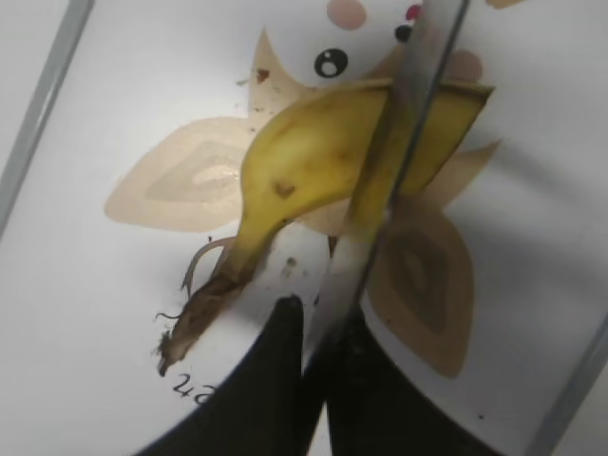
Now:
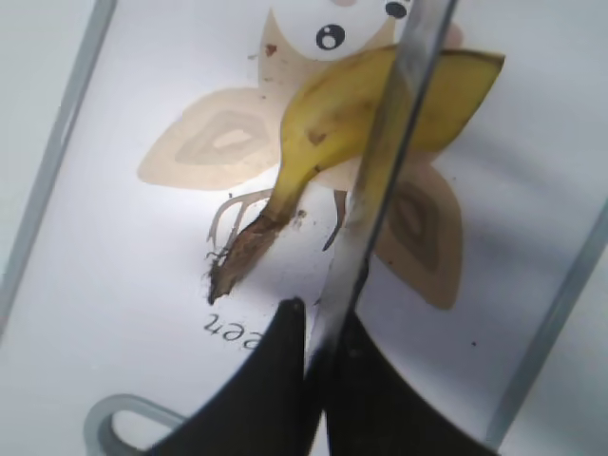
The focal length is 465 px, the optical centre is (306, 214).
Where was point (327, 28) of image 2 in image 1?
[327, 52]
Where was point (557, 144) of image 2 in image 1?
out of view
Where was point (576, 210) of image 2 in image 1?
out of view
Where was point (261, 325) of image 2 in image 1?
hidden
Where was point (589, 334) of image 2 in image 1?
out of view
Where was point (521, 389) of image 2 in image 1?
out of view
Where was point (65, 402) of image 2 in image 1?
out of view
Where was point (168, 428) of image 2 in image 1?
out of view
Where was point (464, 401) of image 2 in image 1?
out of view
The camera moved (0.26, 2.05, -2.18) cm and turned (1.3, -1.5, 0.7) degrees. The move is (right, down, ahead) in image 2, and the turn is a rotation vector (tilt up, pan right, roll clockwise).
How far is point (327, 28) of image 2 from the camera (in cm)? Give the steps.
In image 1: (327, 52)
Lens distortion: small
Corrected for the turn = (327, 52) rotated by (-1.3, 1.5, -0.7) degrees = (337, 63)
Shift in y = 63 - 28 = 35 px
Pixels from centre = 63 - 214 = -151 px
Depth = (focal length · move down - pixels from centre · move ahead) / shift = (465 · 2.05 - (-151) · (-2.18)) / 35 = (953.25 - 329.18) / 35 = 624.07 / 35 = 17.8 cm
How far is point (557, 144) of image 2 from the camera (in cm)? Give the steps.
In image 1: out of view, so can't triangulate
Depth by eye ≈ 18.1 cm
